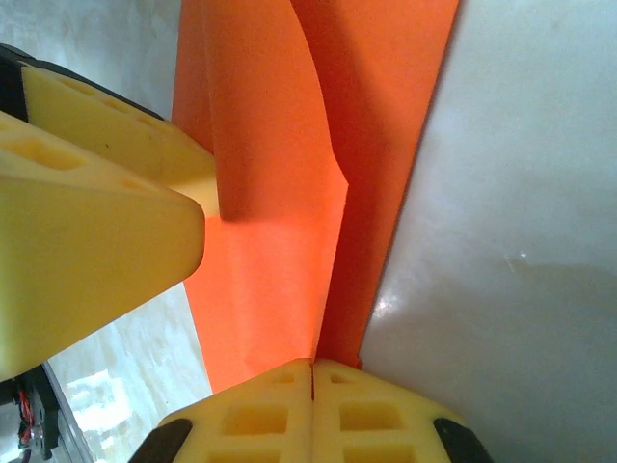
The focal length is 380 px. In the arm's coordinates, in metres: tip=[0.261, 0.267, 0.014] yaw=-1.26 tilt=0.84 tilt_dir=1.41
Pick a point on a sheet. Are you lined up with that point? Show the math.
Sheet: pixel (280, 270)
Spot straight below the gripper: (321, 374)
Gap right in the image ≈ -0.009 m
Gap up in the image ≈ 0.026 m
Image right, in the arm's axes = (cos(yaw), sin(yaw)) = (cos(-1.26), sin(-1.26)) = (0.306, -0.952)
Image up, in the arm's axes = (-sin(yaw), cos(yaw)) = (0.952, 0.306)
Move = gap right × image right + gap up × image up = -0.009 × (0.306, -0.952) + 0.026 × (0.952, 0.306) = (0.022, 0.017) m
Goal = tip + move = (0.261, 0.267) + (0.022, 0.017) = (0.283, 0.284) m
Distance to move = √(0.022² + 0.017²) = 0.028 m
Lined up (within 0.02 m)? 0.028 ≥ 0.02, so no
